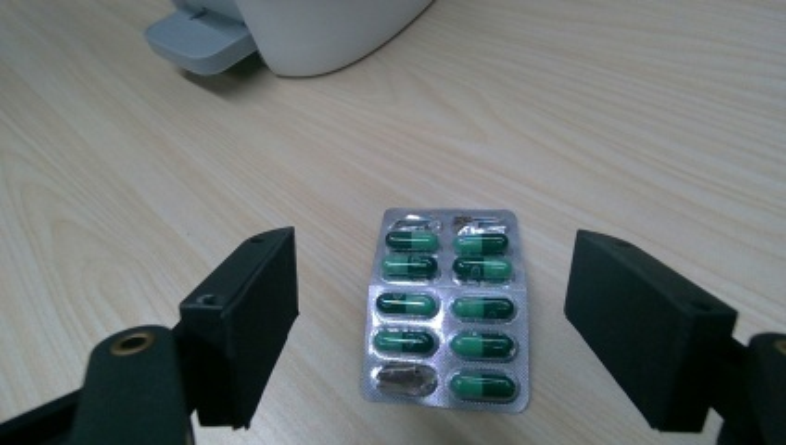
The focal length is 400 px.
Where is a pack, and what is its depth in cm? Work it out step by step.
Location: (449, 306)
Edge pixels: (446, 407), (451, 210)
Size in the image = √((451 − 446)² + (407 − 210)²) = 197 px
Physical size ≈ 7.5 cm
Distance = focal length × physical size / size in the image = 400 × 7.5 / 197 = 15.2 cm
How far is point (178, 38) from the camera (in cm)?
22.7
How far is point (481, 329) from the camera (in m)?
0.136
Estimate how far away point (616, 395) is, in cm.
12.8
